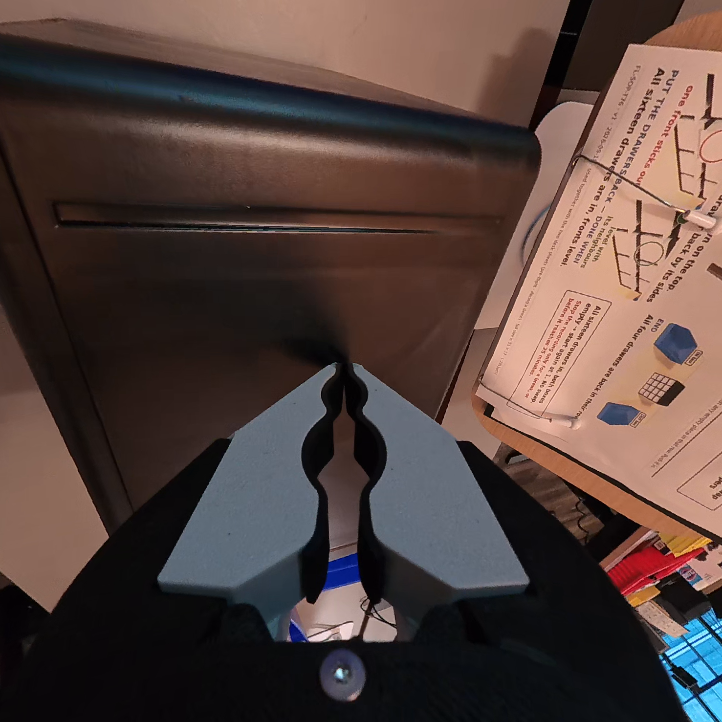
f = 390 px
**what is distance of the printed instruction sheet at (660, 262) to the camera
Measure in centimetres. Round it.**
29 cm

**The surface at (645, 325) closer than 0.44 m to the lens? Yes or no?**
yes

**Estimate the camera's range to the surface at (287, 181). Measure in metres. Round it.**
0.11 m

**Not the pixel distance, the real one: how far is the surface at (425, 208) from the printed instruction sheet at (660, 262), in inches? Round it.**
10 in

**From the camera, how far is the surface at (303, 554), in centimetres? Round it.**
7 cm

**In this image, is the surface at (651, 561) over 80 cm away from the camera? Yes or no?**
yes

